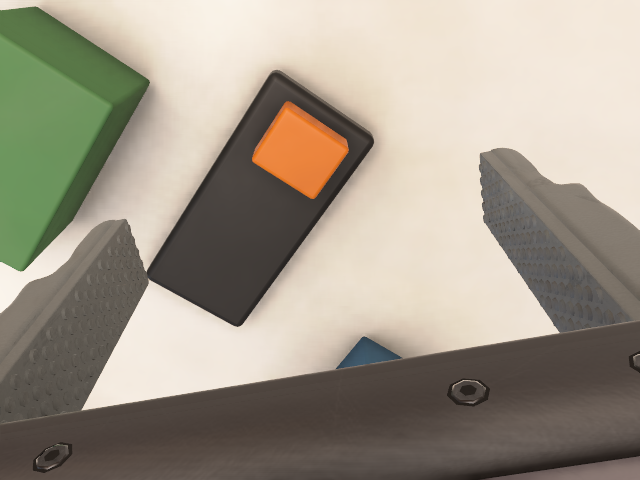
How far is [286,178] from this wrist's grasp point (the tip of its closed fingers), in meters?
0.087

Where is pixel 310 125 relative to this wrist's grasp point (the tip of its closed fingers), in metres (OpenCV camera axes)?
(0.000, -0.045, 0.074)

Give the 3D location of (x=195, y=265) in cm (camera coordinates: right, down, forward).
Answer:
(-6.5, 1.3, 30.7)

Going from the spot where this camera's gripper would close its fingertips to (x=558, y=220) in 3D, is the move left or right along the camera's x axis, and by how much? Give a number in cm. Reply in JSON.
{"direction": "right", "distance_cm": 5.6}

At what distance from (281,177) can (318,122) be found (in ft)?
0.101

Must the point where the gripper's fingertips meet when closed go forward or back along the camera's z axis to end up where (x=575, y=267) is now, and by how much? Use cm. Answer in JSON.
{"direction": "back", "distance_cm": 7.5}

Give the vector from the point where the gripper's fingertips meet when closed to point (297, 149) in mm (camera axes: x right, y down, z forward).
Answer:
(-6, -35, 78)

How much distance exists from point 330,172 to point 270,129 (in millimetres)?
33

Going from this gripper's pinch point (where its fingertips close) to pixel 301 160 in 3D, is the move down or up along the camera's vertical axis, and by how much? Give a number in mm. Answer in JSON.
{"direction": "up", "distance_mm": 30}

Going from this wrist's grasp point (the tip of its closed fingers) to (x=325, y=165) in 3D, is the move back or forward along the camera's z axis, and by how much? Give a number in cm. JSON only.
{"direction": "forward", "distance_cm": 8.2}

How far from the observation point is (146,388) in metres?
0.359

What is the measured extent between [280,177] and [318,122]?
3.1cm

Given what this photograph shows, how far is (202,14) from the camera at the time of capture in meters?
0.271

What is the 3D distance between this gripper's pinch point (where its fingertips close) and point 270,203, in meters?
0.111

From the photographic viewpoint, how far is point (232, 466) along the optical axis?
2.52 inches

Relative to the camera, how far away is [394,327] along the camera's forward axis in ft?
1.124

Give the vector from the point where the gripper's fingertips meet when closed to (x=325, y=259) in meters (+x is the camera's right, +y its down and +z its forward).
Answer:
(0.007, 0.017, 0.138)

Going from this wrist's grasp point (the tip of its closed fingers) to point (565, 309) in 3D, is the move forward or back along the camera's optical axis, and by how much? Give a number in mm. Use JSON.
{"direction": "back", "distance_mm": 64}

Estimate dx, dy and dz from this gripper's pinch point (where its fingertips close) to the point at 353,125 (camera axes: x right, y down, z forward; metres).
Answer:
(0.020, -0.049, 0.094)

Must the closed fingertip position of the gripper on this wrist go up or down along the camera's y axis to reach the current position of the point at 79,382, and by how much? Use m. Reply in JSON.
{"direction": "down", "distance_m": 0.040}
